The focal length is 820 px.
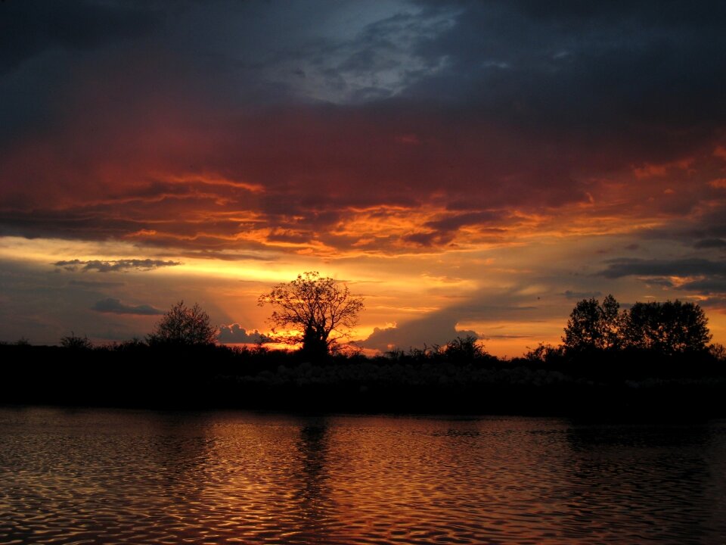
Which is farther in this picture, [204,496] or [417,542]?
[204,496]

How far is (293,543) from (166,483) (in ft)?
11.0

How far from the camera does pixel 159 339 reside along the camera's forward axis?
4059 cm

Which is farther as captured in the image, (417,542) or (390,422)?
(390,422)

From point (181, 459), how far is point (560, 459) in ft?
18.4

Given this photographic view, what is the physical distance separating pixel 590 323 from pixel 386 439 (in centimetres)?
6339

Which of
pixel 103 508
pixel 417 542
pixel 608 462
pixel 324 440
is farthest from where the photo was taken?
pixel 324 440

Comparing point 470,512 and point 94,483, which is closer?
point 470,512

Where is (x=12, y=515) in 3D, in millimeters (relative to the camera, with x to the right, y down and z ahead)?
(-3041, 2103, 7086)

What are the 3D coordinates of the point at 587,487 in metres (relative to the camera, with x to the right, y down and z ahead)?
(2.58, 2.47, 9.40)

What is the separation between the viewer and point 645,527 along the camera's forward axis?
23.2 ft

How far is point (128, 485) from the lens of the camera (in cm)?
884

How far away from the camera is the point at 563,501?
831cm

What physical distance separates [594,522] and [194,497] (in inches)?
151

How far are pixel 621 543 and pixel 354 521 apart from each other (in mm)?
2221

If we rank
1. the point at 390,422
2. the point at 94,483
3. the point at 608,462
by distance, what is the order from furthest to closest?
the point at 390,422 > the point at 608,462 > the point at 94,483

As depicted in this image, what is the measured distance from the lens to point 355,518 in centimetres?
725

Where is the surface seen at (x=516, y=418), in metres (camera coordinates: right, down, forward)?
(4.27, 4.04, 22.66)

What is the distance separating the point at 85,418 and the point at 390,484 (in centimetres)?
1222

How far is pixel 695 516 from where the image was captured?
763 cm

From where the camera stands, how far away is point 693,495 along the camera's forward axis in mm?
8945

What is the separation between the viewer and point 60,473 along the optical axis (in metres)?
9.74

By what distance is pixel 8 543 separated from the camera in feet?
19.7
